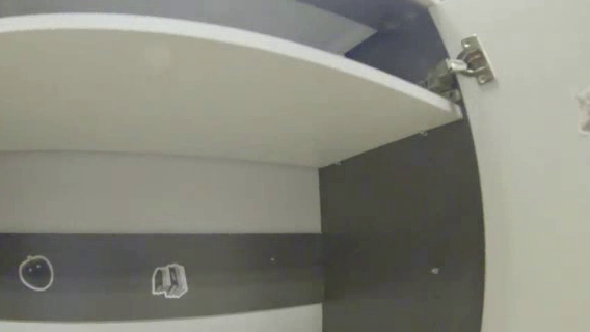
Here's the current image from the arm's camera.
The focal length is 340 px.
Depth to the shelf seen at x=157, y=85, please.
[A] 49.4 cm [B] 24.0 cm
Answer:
[B]
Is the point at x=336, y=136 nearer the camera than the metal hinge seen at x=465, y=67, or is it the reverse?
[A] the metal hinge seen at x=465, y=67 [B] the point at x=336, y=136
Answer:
[A]
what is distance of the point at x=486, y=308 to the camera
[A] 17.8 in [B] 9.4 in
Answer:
[B]
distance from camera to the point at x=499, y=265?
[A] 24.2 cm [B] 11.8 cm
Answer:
[A]
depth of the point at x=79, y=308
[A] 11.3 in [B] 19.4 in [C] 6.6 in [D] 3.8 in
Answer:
[A]
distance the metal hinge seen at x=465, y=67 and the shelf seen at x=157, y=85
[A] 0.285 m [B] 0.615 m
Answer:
[A]
